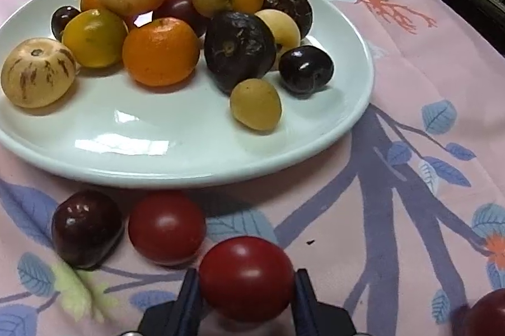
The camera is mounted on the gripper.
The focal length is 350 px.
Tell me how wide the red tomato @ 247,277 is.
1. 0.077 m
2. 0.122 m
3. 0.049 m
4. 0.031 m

4

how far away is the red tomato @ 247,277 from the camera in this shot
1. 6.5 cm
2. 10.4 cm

2

